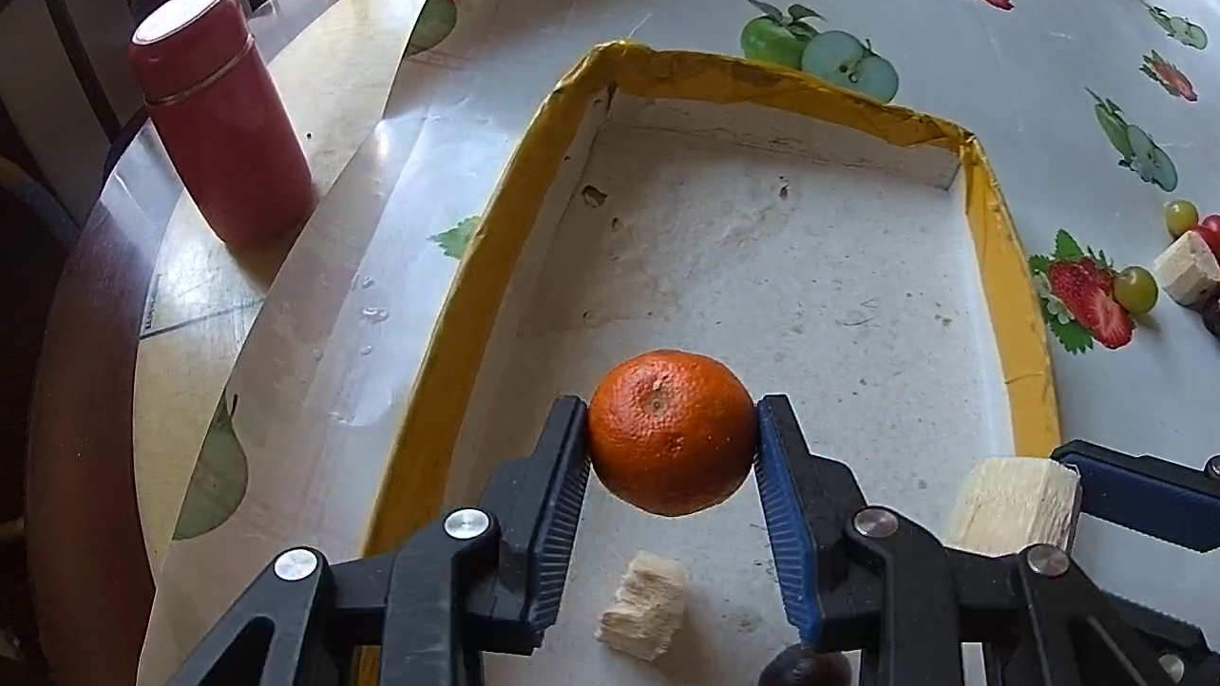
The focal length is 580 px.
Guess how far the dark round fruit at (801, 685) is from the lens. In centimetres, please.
12.0 centimetres.

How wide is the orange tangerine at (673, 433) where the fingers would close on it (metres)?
0.034 metres.

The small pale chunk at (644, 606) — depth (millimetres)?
128 millimetres.

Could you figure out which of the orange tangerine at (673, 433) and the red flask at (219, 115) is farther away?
The red flask.

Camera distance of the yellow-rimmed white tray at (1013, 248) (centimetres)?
20.1 centimetres.

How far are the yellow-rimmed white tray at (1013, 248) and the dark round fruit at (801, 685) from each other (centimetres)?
17.4 centimetres.

